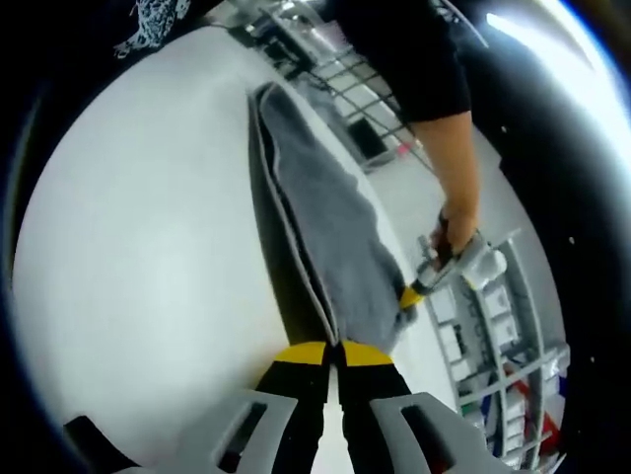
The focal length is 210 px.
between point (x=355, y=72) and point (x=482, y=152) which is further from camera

point (x=355, y=72)

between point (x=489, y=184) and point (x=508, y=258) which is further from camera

point (x=489, y=184)

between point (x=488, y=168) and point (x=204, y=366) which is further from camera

point (x=488, y=168)

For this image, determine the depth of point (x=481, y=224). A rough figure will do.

225cm

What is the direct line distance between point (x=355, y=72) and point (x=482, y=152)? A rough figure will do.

396cm

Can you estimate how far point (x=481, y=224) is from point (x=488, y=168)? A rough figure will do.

83cm

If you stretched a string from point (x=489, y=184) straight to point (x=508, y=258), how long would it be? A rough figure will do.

113cm

